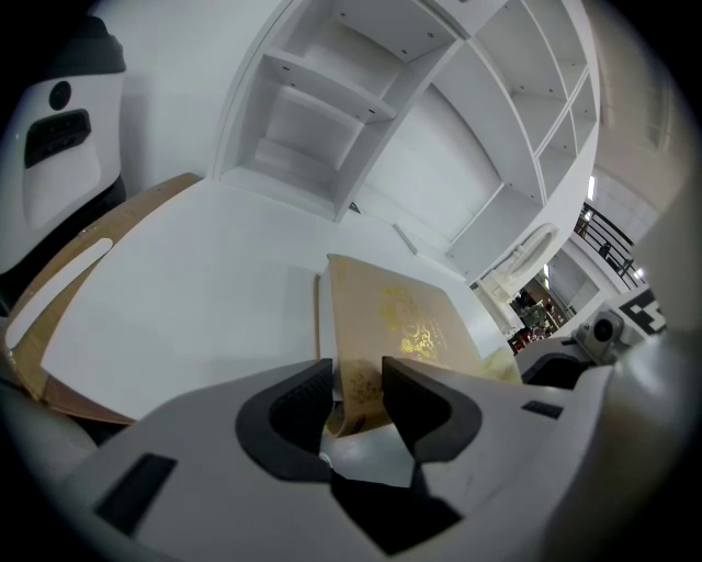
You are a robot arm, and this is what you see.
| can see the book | yes |
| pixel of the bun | not in the image |
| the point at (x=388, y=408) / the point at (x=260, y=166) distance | 21in |
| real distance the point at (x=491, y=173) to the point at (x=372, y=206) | 24in |
